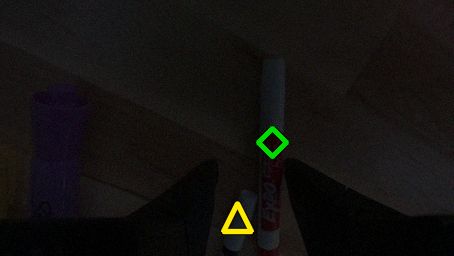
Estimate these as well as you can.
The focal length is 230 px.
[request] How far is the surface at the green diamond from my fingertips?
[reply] 26 mm
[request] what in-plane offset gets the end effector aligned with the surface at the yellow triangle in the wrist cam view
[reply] left: 8 mm, then down: 15 mm
